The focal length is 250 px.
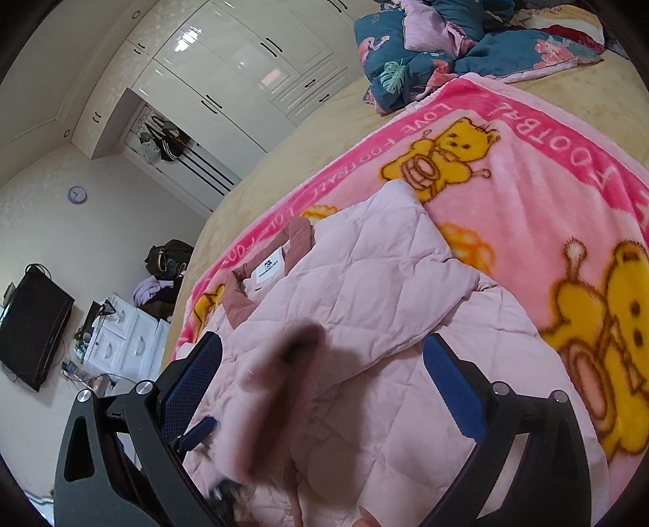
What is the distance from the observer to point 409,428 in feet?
0.522

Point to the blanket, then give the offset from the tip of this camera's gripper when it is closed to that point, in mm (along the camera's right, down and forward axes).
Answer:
[527, 211], offset (218, -95, 65)

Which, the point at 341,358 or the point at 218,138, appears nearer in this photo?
the point at 341,358

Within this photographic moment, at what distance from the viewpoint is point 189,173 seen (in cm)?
278.4

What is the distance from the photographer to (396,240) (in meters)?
0.251

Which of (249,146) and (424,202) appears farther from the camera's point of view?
(249,146)

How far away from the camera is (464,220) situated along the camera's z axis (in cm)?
25.9

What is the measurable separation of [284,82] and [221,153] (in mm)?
956

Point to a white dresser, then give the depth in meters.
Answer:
(122, 341), 1.143 meters

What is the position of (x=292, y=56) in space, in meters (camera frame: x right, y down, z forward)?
(-0.284, -1.950, 1.681)

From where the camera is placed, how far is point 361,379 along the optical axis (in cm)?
21.7

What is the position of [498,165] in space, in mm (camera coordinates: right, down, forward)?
(231, -132, 247)

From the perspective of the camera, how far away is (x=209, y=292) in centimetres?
62.9

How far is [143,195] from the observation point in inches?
93.80

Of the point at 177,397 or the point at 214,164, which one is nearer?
the point at 177,397

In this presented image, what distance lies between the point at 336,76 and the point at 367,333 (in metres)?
2.518

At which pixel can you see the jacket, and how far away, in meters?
(365, 284), 0.249 meters

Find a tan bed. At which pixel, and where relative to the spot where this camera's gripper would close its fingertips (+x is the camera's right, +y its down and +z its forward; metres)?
(325, 142), offset (0.007, -0.477, 0.680)

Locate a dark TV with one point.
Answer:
(33, 328)

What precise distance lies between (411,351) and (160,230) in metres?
2.929

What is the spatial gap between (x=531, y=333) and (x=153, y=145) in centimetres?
354.8

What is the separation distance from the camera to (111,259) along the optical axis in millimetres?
1640
